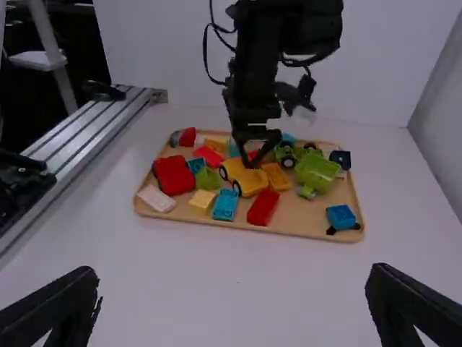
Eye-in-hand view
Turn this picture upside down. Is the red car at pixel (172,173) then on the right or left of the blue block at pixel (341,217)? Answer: Right
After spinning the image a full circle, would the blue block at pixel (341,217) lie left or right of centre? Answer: Right
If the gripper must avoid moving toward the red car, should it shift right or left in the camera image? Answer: Right
